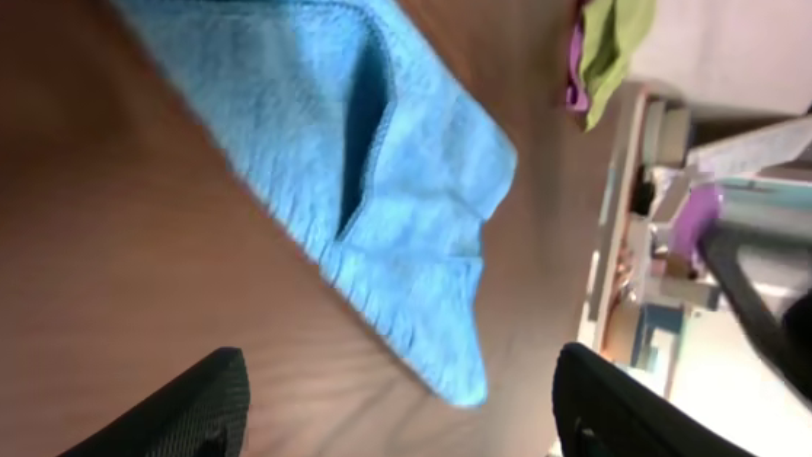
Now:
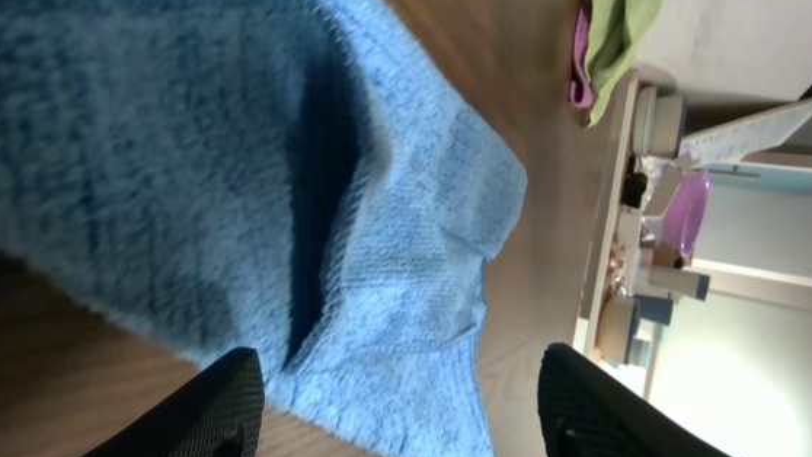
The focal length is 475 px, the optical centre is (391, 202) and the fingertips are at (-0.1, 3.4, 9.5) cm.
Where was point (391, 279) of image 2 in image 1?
[406, 198]
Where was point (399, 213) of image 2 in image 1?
[411, 155]
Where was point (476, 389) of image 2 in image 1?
[473, 327]
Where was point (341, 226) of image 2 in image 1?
[373, 151]
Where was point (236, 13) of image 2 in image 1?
[320, 18]
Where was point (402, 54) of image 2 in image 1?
[415, 48]
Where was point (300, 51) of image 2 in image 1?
[353, 41]
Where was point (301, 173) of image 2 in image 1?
[350, 117]
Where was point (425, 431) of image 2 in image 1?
[430, 340]
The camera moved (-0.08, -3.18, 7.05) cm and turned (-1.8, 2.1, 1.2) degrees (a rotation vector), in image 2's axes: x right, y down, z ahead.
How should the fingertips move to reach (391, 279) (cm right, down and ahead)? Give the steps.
Same point in image 1: (406, 198)
Lens distortion: small
With the camera's turn undone = (406, 198) rotated by (1.8, -2.1, -1.2) degrees = (388, 183)
Parallax in y = 183 - 279 = -96 px
Pixels from centre = 183 - 202 = -19 px
Depth = (focal length · move down - pixels from centre · move ahead) / parallax = (475 · (-3.18) - (-19) · 7.05) / (-96) = (-1510.5 - (-133.95)) / (-96) = -1376.55 / (-96) = 14.3 cm
Right of the camera = (x - centre x) · depth / focal length = (391 - 391) · 14.3 / 475 = 0.0 cm
Down from the camera = (y - centre y) · depth / focal length = (279 - 202) · 14.3 / 475 = 2.3 cm
From the fingertips = (right, down, depth) - fingertips = (0.0, 2.3, 14.3) - (-0.1, 3.4, 9.5) = (0.1, -1.1, 4.8) cm
Between the fingers? no
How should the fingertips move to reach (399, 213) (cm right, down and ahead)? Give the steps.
Same point in image 1: (411, 155)
Lens distortion: small
With the camera's turn undone = (411, 155) rotated by (1.8, -2.1, -1.2) degrees = (392, 140)
Parallax in y = 140 - 213 = -73 px
Pixels from centre = 140 - 202 = -62 px
Depth = (focal length · move down - pixels from centre · move ahead) / parallax = (475 · (-3.18) - (-62) · 7.05) / (-73) = (-1510.5 - (-437.1)) / (-73) = -1073.4 / (-73) = 14.7 cm
Right of the camera = (x - centre x) · depth / focal length = (399 - 391) · 14.7 / 475 = 0.2 cm
Down from the camera = (y - centre y) · depth / focal length = (213 - 202) · 14.7 / 475 = 0.3 cm
From the fingertips = (right, down, depth) - fingertips = (0.2, 0.3, 14.7) - (-0.1, 3.4, 9.5) = (0.3, -3.1, 5.2) cm
Between the fingers? no
